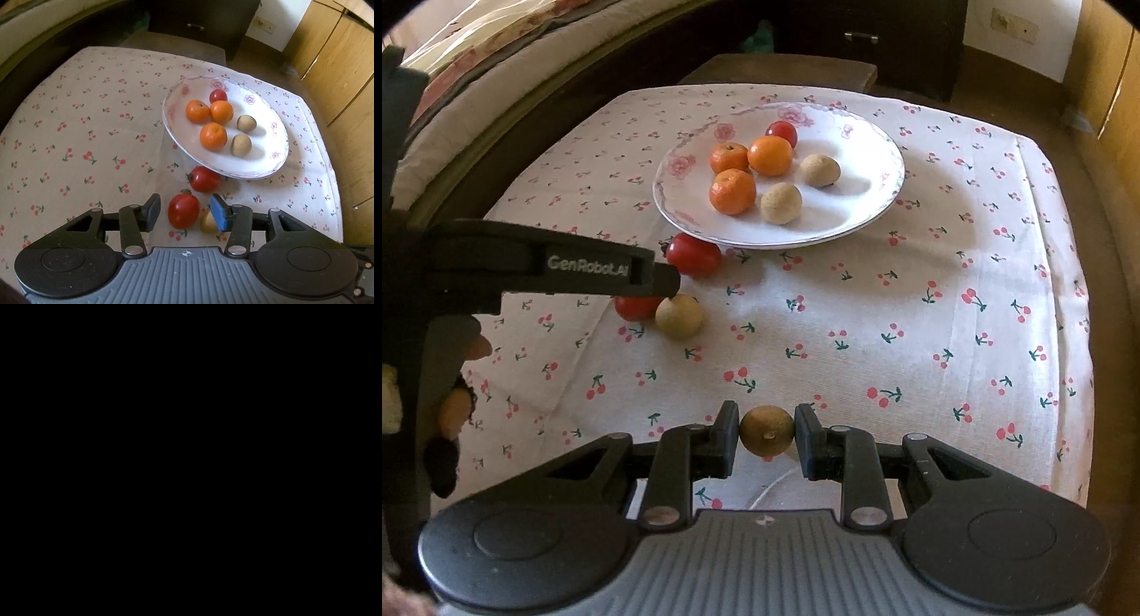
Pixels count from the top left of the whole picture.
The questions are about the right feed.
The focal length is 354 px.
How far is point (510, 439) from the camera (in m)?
0.190
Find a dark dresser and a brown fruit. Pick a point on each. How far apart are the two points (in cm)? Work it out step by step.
Dark dresser: pixel (864, 33), depth ≈ 67.6 cm
Brown fruit: pixel (766, 430), depth ≈ 13.0 cm
Gap in the image plane ≈ 87.9 cm
Depth gap = 67.6 − 13.0 = 54.6 cm
Straight-line distance = √(gap in the image plane² + depth gap²) = √(87.9² + 54.6²) = 103.5 cm
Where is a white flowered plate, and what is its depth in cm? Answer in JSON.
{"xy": [874, 141], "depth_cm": 24.2}
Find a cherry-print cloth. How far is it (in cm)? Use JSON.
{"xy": [926, 308], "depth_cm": 20.0}
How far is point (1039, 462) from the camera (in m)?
0.144
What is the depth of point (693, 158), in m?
0.266
